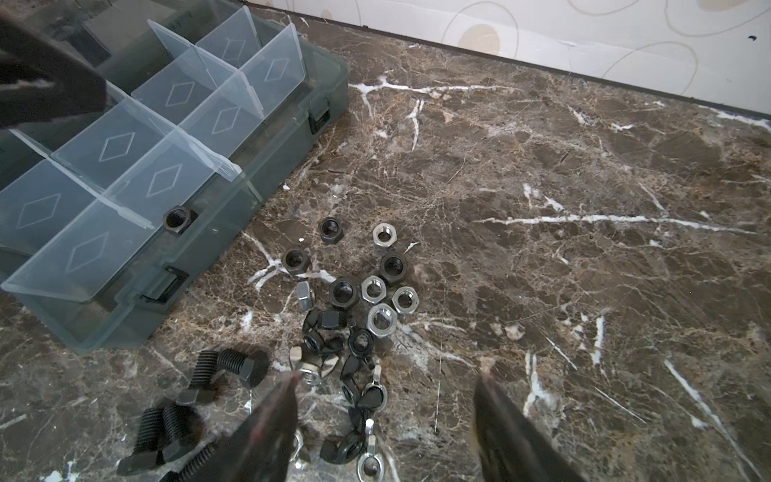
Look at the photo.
- Plotting raw top-origin pixel (x, y) centers on a standard y-up chart, which point sits nearer the chart's top, the black screw at <199, 392> or the silver nut at <373, 285>?
= the black screw
- Is it false or true that the black screw at <199, 392> lies on the side of the black nut at <330, 228> opposite the left?
= false
- If someone blew on the black screw at <199, 392> from the side facing away from the middle of the photo, which way would it drift in the image, left or right?
= right
- Scanning the gripper right-to-left across the camera view, does it line up with the black nut at <330, 228> before or after crossing where it is now?
= after
- After mirroring the image top-to-bottom, which would appear higher, the silver nut at <373, 285> or the black screw at <199, 392>?
= the black screw
